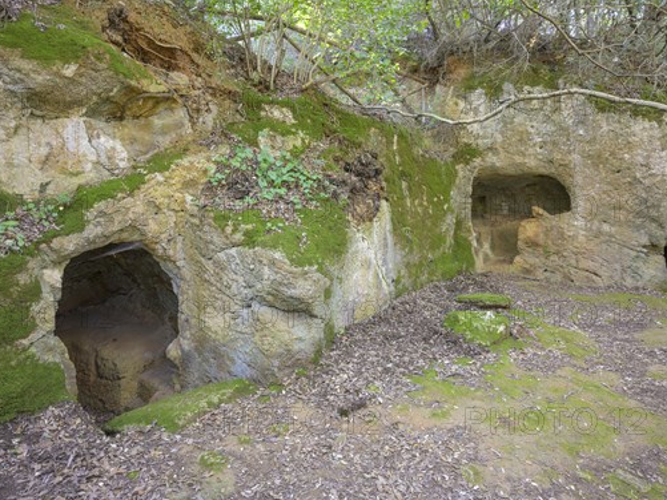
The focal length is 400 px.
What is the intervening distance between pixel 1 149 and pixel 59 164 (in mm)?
483

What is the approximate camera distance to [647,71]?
938 centimetres

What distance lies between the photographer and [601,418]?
3989mm

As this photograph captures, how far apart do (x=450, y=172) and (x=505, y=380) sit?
602 centimetres

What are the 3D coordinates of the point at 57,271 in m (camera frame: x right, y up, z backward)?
(-2.82, -0.22, -4.10)

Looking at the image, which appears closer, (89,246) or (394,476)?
(394,476)

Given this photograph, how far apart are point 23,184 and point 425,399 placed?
15.1ft

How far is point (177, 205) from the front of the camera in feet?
16.3

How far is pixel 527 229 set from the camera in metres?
10.2

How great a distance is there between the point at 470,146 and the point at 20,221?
9.21 meters

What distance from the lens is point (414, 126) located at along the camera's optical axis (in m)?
9.16

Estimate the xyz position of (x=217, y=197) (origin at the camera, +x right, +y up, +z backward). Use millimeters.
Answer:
(-1444, 656, -4995)

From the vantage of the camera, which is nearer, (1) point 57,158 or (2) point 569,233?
(1) point 57,158

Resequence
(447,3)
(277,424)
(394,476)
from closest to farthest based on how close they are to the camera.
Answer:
(394,476)
(277,424)
(447,3)

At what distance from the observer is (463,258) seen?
9.42m

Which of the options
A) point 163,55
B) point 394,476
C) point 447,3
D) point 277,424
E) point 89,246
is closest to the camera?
point 394,476

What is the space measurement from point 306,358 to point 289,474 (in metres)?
1.55

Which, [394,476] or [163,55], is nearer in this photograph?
[394,476]

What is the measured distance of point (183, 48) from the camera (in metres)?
5.41

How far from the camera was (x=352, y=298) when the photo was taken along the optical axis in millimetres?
5544

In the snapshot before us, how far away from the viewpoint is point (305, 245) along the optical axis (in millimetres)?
4707

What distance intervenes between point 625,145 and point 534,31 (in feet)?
11.4

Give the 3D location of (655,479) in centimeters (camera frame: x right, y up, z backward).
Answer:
(254, -181, -323)
